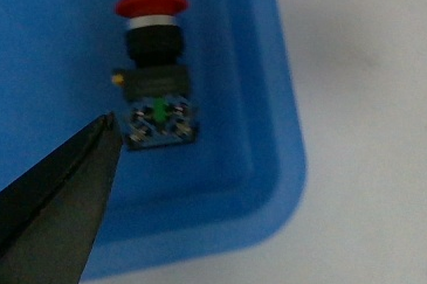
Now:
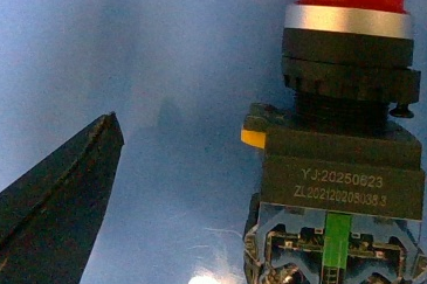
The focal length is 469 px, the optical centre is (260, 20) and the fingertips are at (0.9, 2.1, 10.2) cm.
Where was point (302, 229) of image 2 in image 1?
[144, 108]
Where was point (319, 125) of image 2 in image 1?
[145, 66]
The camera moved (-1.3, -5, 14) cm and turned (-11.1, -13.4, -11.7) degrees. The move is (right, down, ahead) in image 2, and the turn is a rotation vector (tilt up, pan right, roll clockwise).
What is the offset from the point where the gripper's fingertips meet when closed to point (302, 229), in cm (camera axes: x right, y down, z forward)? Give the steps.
In image 1: (144, 108)
Lens distortion: small
Corrected for the turn = (144, 108) rotated by (11.1, 13.4, 11.7) degrees = (251, 2)
Disparity in y = 2 - 229 = -227 px
Pixels from centre = 2 - 20 = -18 px
Depth = (focal length × move down - pixels from centre × move ahead) / disparity = (469 × (-5) - (-18) × 14) / (-227) = (-2345 - (-252)) / (-227) = -2093 / (-227) = 9.2 cm
Right of the camera = (x - centre x) × depth / focal length = (302 - 260) × 9.2 / 469 = 0.8 cm
Down from the camera = (y - centre y) × depth / focal length = (229 - 20) × 9.2 / 469 = 4.1 cm
From the fingertips = (right, down, depth) - fingertips = (0.8, 4.1, 9.2) - (0.9, 2.1, 10.2) = (-0.1, 2.0, -1.0) cm
Between the fingers? maybe
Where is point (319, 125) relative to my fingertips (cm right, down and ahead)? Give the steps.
In image 1: (145, 66)
Lens distortion: small
Corrected for the turn = (145, 66) rotated by (11.1, 13.4, 11.7) degrees = (259, -38)
Disparity in y = -38 - 125 = -163 px
Pixels from centre = -38 - 20 = -58 px
Depth = (focal length × move down - pixels from centre × move ahead) / disparity = (469 × (-5) - (-58) × 14) / (-163) = (-2345 - (-812)) / (-163) = -1533 / (-163) = 9.4 cm
Right of the camera = (x - centre x) × depth / focal length = (319 - 260) × 9.4 / 469 = 1.2 cm
Down from the camera = (y - centre y) × depth / focal length = (125 - 20) × 9.4 / 469 = 2.1 cm
From the fingertips = (right, down, depth) - fingertips = (1.2, 2.1, 9.4) - (0.9, 2.1, 10.2) = (0.3, 0.0, -0.8) cm
Between the fingers? yes
